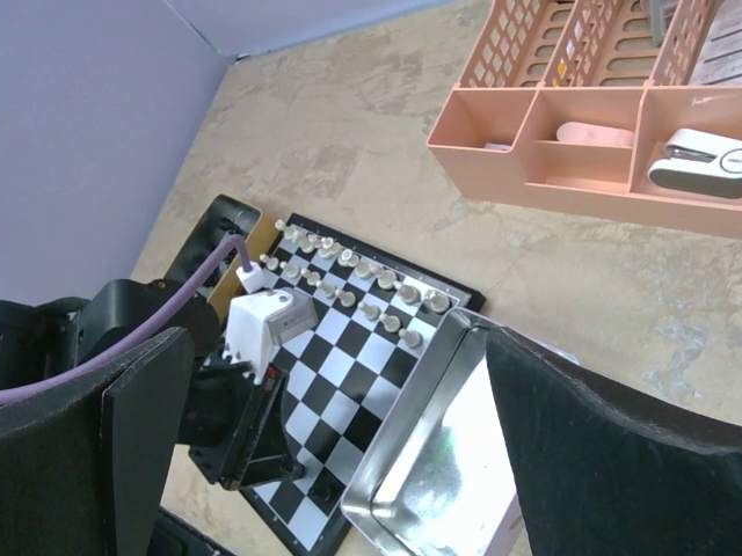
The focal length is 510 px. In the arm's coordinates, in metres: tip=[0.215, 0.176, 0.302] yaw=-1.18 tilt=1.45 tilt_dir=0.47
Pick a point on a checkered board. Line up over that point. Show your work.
Checkered board: at (349, 361)
Going straight down, the gripper lands at: (568, 477)
Offset right in the picture ≈ -0.173 m
Offset up in the picture ≈ 0.120 m
Picture right, in the arm's axes = (cos(yaw), sin(yaw)) = (cos(-1.18), sin(-1.18)) = (0.381, -0.925)
Picture up, in the arm's axes = (-sin(yaw), cos(yaw)) = (0.925, 0.381)
Move = offset right · picture right + offset up · picture up = -0.173 · (0.381, -0.925) + 0.120 · (0.925, 0.381) = (0.045, 0.206) m
Target = tip + move = (0.215, 0.176) + (0.045, 0.206) = (0.260, 0.382) m
Length of the move = √(0.045² + 0.206²) = 0.211 m
Lined up to begin with (within 0.02 m)? 0.211 ≥ 0.02, so no
